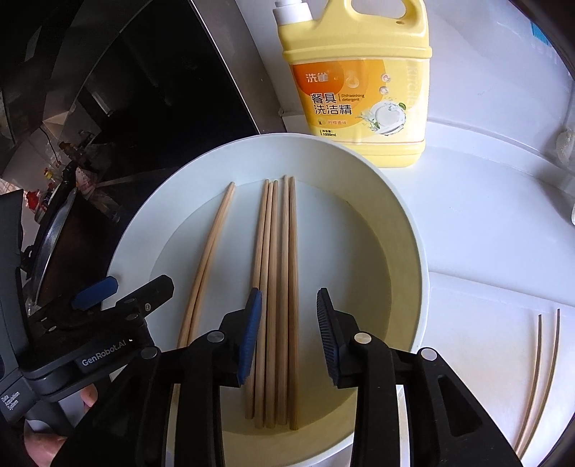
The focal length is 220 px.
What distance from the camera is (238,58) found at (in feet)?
0.606

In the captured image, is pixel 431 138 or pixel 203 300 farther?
pixel 431 138

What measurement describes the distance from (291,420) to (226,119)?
0.326m

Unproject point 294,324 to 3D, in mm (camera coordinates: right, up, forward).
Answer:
(4, -60, 160)

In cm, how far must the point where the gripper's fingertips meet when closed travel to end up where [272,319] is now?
4.6

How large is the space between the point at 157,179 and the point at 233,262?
13.84 inches

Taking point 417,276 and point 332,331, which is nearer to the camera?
point 332,331

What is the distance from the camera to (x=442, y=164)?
221 millimetres

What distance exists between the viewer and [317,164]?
198 millimetres

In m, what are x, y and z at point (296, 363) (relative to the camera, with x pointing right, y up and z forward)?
(0.005, -0.087, 0.147)

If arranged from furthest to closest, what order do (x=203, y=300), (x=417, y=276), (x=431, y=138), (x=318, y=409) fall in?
(x=431, y=138) → (x=203, y=300) → (x=318, y=409) → (x=417, y=276)

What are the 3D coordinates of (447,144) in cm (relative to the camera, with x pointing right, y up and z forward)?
(22.1, 14.0, 22.5)

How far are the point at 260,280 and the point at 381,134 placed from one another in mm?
188

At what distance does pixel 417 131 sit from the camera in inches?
7.13

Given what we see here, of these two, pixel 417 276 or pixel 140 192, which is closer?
pixel 417 276

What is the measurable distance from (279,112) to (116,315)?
0.325m

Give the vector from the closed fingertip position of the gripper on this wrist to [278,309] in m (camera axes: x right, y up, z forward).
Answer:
(-0.009, -0.015, 0.042)

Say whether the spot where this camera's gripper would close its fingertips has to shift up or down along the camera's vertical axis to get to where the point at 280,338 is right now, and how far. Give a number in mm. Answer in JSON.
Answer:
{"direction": "down", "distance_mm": 35}

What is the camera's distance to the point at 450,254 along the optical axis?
0.171 metres

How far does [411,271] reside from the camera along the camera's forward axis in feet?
0.378

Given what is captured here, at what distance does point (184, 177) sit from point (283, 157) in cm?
11.6

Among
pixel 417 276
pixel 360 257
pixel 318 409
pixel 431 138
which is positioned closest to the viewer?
pixel 417 276

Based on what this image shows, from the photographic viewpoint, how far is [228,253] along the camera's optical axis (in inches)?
8.45

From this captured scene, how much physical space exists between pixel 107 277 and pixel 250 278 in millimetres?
152

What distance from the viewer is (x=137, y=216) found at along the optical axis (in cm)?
21.2

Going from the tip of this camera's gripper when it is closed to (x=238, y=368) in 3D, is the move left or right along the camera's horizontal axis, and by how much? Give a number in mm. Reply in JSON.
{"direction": "left", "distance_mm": 19}

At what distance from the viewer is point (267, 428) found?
4.92 inches
